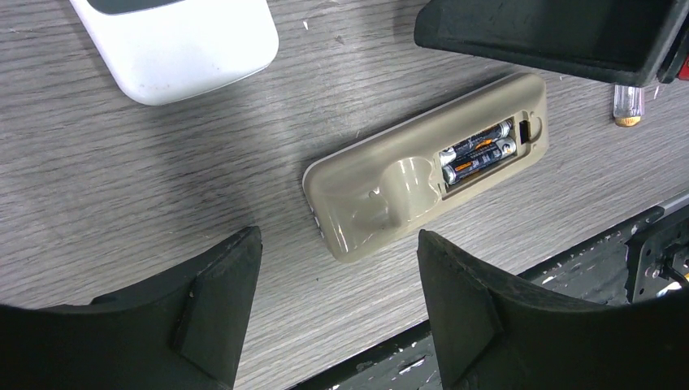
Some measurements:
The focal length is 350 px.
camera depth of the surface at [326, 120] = 6.0 in
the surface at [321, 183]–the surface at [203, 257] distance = 2.2 in
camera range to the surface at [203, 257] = 4.2 in
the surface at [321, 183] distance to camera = 5.6 in
